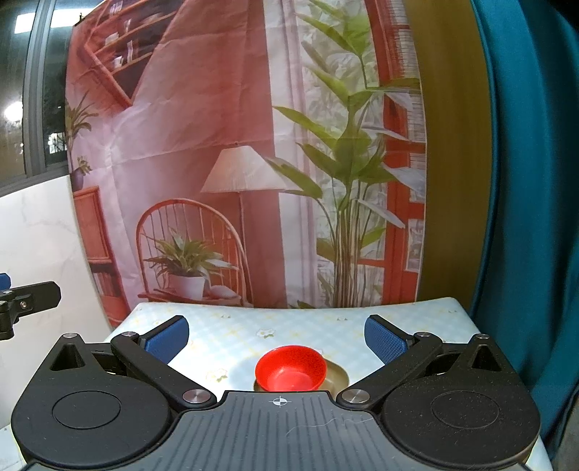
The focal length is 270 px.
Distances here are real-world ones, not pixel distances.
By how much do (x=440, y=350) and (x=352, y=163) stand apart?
61.8 cm

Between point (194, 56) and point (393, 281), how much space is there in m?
0.84

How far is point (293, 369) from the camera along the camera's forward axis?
471 mm

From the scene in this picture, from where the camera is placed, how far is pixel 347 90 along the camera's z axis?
55.6cm

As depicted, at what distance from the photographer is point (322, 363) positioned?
430mm

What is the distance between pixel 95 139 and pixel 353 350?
101.8cm

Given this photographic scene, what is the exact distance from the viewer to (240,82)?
1.929ft

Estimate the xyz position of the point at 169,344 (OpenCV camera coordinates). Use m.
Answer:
(-0.050, 0.040, 0.109)

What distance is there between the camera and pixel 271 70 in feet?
1.85

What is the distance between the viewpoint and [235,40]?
0.54 meters

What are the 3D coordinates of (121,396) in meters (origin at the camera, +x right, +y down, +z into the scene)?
(-0.039, 0.034, 0.050)

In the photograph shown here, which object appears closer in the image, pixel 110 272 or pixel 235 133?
pixel 235 133

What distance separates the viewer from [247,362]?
53.6 centimetres

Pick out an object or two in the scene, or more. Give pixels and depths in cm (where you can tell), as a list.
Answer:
- teal curtain (525, 181)
- gold plate (337, 375): 44.2 cm
- red bowl (290, 368): 47.3 cm
- pale flowered cloth (290, 326): 65.6 cm

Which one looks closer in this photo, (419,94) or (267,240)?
(419,94)

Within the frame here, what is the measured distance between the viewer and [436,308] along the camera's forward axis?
65.2 cm

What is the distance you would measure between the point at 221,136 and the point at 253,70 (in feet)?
0.64
